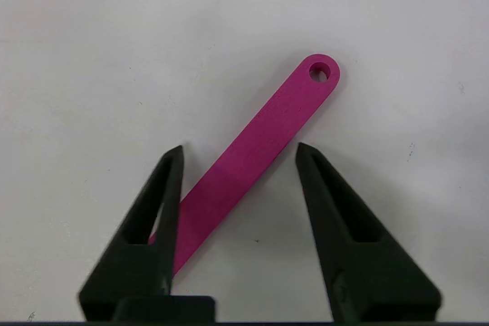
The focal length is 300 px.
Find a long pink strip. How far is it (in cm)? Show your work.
Pixel: (252, 152)
Edge pixels: (229, 145), (262, 173)
Size in pixels = √((262 - 229)² + (173 - 145)²) = 43 px
Real size ≈ 1.8 cm
Distance = focal length · real size / size in pixels = 300 · 1.8 / 43 = 12.6 cm
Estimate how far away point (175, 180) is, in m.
0.119
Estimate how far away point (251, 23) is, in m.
0.139
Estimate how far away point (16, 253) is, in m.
0.132
